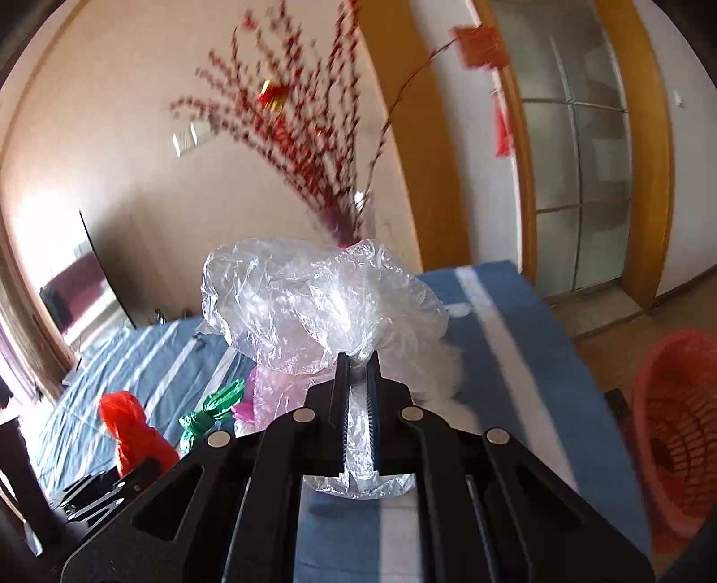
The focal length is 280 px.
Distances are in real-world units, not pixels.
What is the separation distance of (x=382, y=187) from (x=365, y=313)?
2.376 feet

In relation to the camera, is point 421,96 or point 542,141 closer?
point 421,96

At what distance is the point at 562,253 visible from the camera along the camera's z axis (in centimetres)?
113.0

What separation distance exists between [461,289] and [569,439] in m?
0.275

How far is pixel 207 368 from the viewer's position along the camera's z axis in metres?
0.399

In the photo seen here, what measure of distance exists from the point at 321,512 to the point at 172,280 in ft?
3.738

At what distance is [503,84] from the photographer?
551 millimetres

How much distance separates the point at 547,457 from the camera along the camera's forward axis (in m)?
0.161

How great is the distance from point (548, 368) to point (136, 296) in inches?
61.11

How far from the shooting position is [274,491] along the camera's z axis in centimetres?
4.9

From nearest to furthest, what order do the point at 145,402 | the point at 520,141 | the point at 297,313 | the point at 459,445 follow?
the point at 459,445 < the point at 297,313 < the point at 145,402 < the point at 520,141

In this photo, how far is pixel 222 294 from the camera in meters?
0.161

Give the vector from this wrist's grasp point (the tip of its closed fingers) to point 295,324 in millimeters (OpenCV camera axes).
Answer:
(-36, -18, 23)

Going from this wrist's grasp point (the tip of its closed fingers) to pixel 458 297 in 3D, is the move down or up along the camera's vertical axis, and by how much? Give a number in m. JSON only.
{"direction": "up", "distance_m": 0.029}

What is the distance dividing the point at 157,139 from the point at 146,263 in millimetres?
545

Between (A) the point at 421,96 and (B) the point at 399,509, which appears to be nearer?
(B) the point at 399,509

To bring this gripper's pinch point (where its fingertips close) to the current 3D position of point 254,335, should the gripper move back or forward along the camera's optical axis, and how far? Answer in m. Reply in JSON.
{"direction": "forward", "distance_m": 0.033}

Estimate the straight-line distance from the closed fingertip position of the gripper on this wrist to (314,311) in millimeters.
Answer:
37

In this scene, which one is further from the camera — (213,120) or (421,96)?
(213,120)

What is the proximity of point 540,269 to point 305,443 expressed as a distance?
4.845 ft

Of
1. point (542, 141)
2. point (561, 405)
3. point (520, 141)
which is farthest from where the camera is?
point (542, 141)

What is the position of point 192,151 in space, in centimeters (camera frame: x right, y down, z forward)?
(-55.4, -46.8, 71.7)

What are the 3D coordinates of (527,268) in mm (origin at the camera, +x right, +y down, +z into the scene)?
(601, -81, 849)

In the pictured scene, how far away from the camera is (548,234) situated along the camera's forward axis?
1.087 m

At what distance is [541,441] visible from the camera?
177 mm

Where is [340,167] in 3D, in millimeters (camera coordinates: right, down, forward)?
(-30, -218, 449)

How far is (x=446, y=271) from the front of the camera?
45.9 cm
